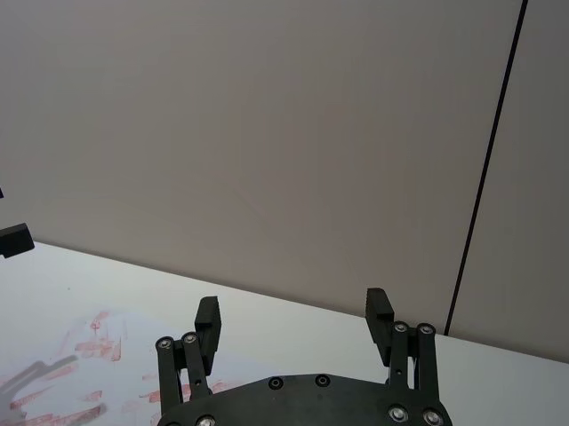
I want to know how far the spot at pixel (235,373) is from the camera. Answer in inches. 14.7in.
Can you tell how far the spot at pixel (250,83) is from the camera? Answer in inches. 17.9in.
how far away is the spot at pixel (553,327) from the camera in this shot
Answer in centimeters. 42.7cm.
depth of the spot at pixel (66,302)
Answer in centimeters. 47.6cm.
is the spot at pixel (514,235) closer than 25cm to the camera No.
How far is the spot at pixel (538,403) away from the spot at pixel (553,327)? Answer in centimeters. 11.8cm.
